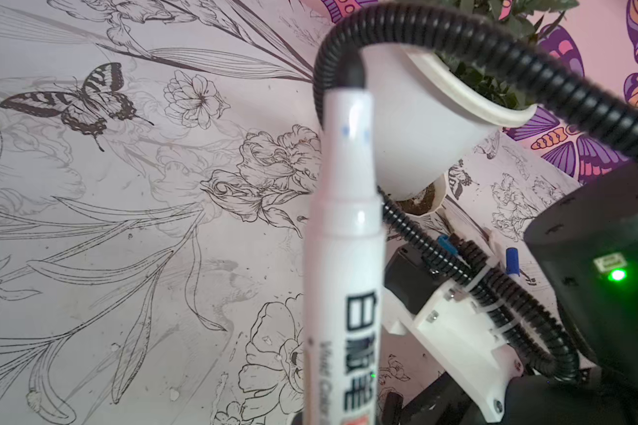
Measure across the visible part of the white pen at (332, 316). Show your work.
True size ≈ 1.3 cm
Opposite edges: (304, 316), (380, 317)
Size in the image = √((380 - 304)² + (317 - 316)²) = 76 px
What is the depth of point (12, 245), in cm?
19.7
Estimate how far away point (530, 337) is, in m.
0.163
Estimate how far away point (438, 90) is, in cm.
24.2
